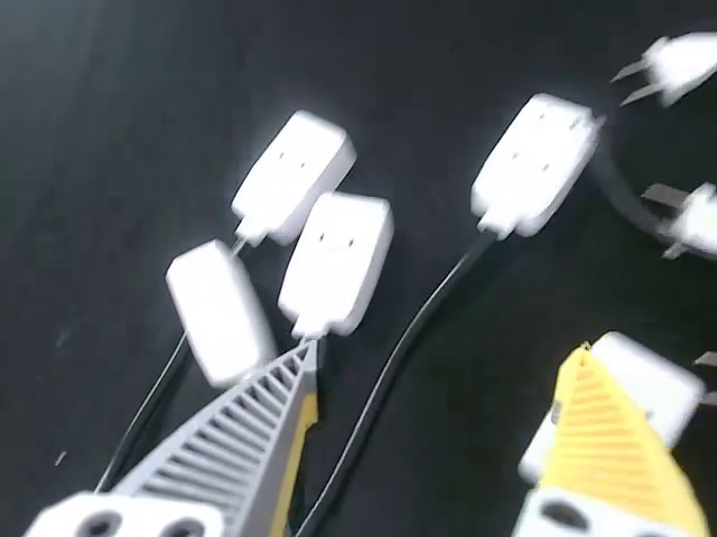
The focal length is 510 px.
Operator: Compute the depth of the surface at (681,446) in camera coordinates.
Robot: The surface at (681,446) sits about 16.0 cm away.
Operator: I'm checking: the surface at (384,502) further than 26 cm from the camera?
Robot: no
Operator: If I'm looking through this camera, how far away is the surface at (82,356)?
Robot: That's 21.7 cm.
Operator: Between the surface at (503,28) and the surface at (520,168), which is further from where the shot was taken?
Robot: The surface at (503,28) is farther.
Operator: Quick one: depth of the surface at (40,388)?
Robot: Approximately 21.4 cm.
